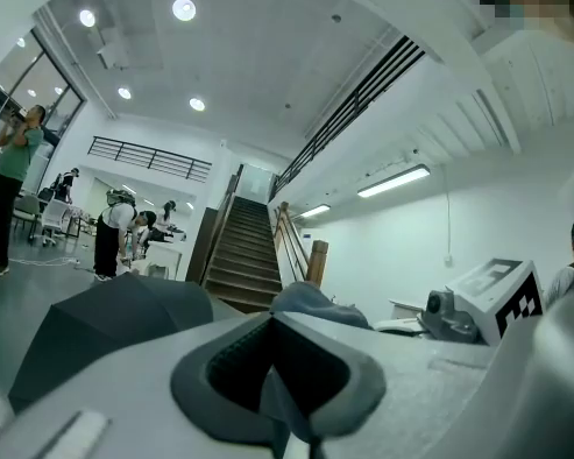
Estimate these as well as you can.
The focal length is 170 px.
From the lens, the spot at pixel (x=217, y=274) is about 2.50 m away.
Going straight from the spot at pixel (x=227, y=157) to the spot at pixel (x=331, y=277) covers 3.09 m.
From where the picture was taken, the spot at pixel (x=410, y=192) is about 2.47 m away.
The z-distance from the camera to the spot at pixel (x=331, y=277) is 3.74 m.
The camera is separated from the spot at pixel (x=292, y=62) by 3.43 m.
